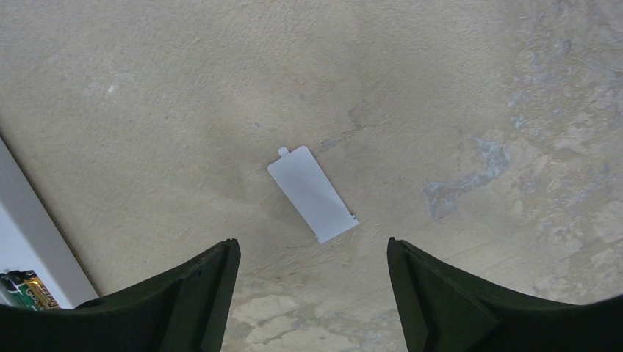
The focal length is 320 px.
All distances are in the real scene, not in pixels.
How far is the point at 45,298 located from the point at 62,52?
12.4 cm

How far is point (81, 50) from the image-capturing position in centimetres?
13.0

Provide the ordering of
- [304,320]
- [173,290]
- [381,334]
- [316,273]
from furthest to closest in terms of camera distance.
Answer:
1. [381,334]
2. [304,320]
3. [316,273]
4. [173,290]

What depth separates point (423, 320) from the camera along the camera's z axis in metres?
0.10

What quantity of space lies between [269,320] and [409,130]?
16.0 cm

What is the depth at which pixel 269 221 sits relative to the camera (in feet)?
0.60

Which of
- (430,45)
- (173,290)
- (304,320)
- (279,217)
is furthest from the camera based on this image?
(304,320)

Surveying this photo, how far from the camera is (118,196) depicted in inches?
6.42

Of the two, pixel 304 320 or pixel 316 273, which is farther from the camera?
pixel 304 320

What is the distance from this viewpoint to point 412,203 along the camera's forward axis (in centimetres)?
19.1

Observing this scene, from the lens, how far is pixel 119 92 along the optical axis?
0.14 metres

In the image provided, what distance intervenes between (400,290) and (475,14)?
12.7 centimetres

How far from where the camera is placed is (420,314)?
0.10 metres

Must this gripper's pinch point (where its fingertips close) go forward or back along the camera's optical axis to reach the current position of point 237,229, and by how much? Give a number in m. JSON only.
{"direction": "forward", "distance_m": 0.035}

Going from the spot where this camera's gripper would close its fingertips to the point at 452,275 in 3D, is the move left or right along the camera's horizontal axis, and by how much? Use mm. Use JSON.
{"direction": "right", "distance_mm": 41}

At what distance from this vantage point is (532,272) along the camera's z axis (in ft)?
0.78

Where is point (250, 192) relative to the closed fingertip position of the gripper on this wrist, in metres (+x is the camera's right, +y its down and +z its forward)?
(-0.034, -0.020, 0.024)

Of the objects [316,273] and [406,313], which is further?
[316,273]

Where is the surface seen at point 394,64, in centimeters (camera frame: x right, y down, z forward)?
(3.6, -5.5, 15.0)

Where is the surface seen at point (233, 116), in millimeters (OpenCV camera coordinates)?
(-40, -30, 152)

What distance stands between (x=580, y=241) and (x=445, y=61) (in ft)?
0.60

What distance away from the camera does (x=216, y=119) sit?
151mm

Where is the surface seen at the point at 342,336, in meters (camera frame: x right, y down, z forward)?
(0.019, 0.121, 0.245)

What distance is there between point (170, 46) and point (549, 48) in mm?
179

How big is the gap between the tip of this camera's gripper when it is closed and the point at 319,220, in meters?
0.04

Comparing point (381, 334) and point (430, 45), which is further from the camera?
point (381, 334)
